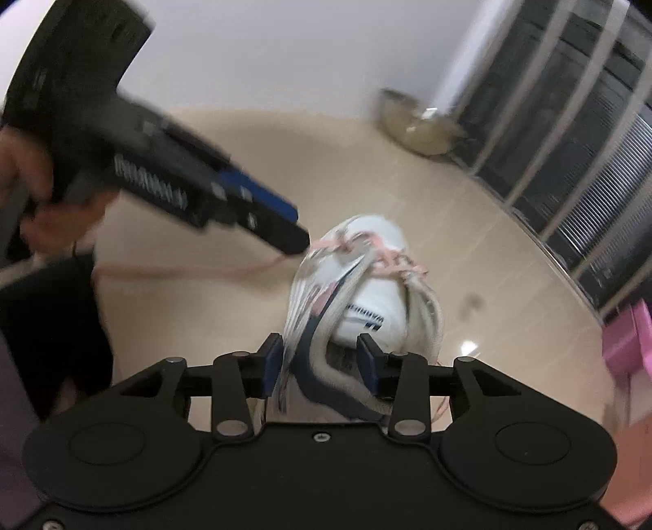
Now determine: the point at (525, 90) or the point at (205, 38), which is farther from the camera?
=> the point at (525, 90)
The point at (446, 42) vs the point at (357, 289): is the first one farther from the camera? (Y/N)
=> Y
how about the point at (529, 372), is it farther than 600 millimeters from the camera
(Y/N)
=> N
